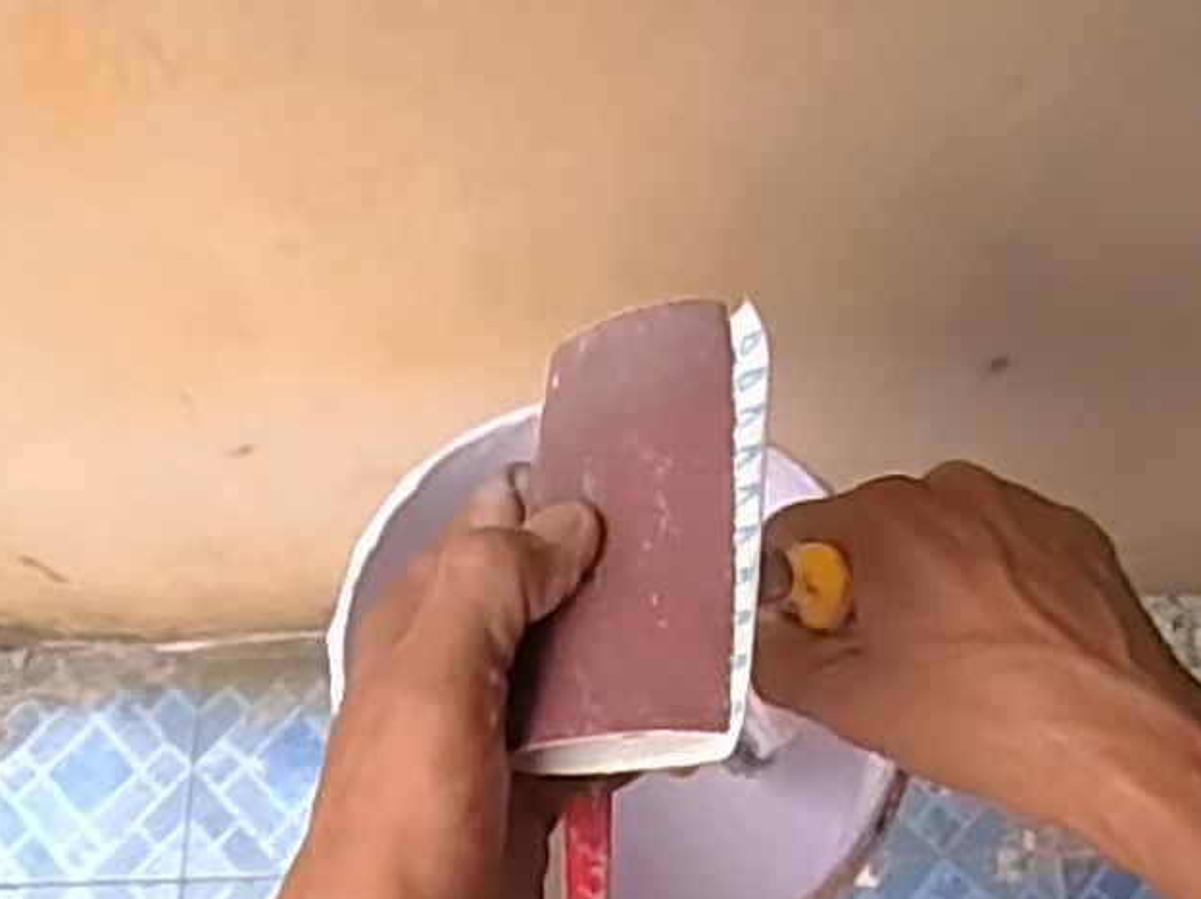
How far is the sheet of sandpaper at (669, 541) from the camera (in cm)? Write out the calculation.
Edge pixels: (663, 303), (624, 776)
Actual span ≈ 10.0 cm
Apparent span = √((663 - 624)² + (776 - 303)²) = 475 px
Focal length ≈ 1440 px
Distance = focal length · actual span / apparent span = 1440 · 10.0 / 475 = 30.3 cm
